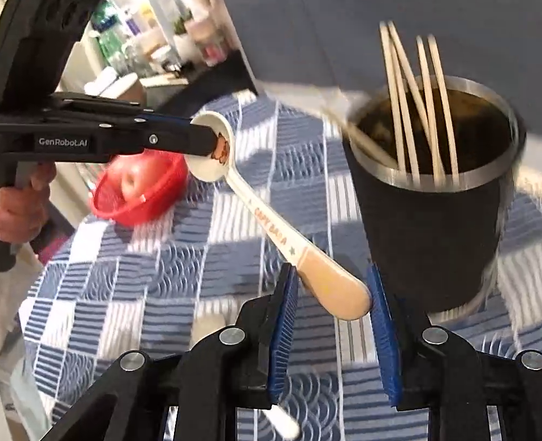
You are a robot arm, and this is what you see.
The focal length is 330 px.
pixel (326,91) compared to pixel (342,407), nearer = pixel (342,407)
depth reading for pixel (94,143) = 142 mm
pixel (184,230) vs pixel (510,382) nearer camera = pixel (510,382)
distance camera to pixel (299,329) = 284 mm
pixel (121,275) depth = 411 mm
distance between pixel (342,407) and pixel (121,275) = 318 mm
